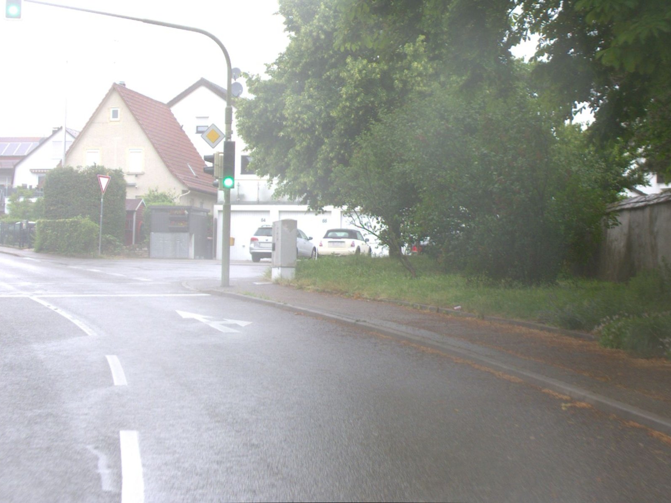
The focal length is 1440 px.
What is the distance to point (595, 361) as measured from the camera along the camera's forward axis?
14768mm

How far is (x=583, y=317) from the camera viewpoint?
1857 cm

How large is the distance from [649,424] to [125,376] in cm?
536

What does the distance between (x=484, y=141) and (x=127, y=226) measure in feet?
118

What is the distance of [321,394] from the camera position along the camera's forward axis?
12.5 metres

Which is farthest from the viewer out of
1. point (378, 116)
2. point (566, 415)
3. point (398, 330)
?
point (378, 116)

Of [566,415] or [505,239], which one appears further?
[505,239]

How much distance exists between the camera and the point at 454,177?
89.1ft

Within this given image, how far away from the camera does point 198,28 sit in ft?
107

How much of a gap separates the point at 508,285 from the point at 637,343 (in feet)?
27.1

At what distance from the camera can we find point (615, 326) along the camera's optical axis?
55.9ft

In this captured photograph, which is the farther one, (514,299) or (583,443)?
(514,299)

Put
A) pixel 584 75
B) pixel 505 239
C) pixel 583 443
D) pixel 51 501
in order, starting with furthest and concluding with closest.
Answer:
pixel 505 239, pixel 584 75, pixel 583 443, pixel 51 501

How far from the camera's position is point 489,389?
12920 millimetres

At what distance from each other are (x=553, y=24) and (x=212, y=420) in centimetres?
1583

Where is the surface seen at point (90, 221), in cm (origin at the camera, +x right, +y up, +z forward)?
(-962, 118, 5634)

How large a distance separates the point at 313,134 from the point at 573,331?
18067mm

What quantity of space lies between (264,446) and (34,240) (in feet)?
185

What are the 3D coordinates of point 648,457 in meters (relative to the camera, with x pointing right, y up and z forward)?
(2.05, -1.34, 9.40)

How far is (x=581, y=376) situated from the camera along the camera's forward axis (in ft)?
43.9

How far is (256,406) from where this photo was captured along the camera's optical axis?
1184 cm

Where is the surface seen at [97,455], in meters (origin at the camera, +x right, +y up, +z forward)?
(-1.55, -1.31, 9.33)
